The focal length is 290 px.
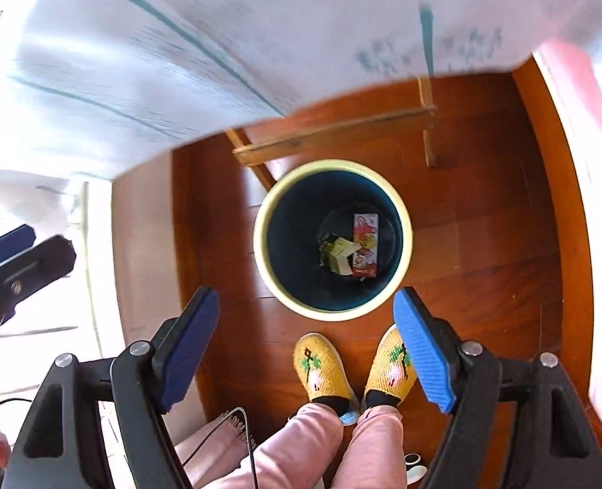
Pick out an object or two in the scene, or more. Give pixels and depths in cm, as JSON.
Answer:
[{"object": "bin", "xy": [263, 245], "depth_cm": 43.2}, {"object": "carton", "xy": [366, 247], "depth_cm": 55.8}]

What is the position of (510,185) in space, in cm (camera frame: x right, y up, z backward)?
(46.5, 11.7, -50.6)

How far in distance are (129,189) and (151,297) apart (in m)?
0.261

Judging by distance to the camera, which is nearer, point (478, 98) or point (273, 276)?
point (273, 276)

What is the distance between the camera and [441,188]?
0.566 metres

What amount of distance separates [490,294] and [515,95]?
0.483 m

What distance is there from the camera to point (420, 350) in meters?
0.084

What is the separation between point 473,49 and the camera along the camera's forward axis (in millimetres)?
93

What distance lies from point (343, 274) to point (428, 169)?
0.978 ft

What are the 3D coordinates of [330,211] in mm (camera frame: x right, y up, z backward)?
(59, 65, -575)

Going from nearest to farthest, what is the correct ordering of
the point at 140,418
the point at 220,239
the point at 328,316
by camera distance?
the point at 140,418 < the point at 328,316 < the point at 220,239

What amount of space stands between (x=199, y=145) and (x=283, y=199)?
0.511 metres

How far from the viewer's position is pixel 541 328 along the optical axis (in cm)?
47.7

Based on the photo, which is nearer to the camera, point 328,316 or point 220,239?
point 328,316

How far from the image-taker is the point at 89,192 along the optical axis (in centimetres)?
54.4

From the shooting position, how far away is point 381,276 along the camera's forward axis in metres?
0.547

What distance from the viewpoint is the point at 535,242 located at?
0.486 meters

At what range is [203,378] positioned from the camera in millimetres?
755
